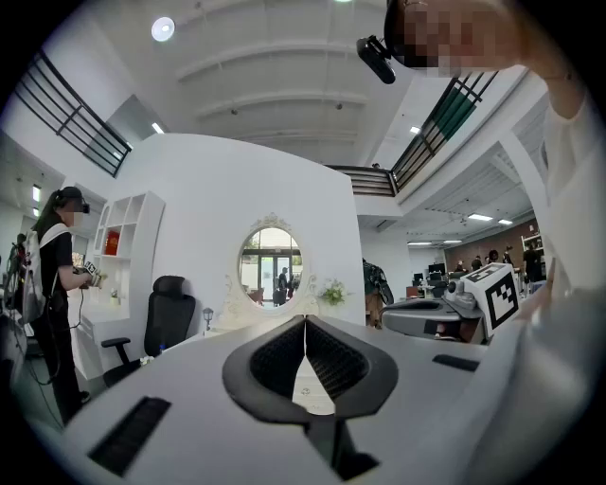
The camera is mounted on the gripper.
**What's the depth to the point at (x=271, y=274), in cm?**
99.2 cm

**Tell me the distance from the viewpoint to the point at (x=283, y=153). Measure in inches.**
51.3 in

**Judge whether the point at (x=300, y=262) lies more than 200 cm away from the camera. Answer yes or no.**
No

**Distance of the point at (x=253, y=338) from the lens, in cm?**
7.7 cm

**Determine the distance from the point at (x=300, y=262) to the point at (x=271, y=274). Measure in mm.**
225 mm

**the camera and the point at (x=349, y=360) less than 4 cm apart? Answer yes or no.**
No

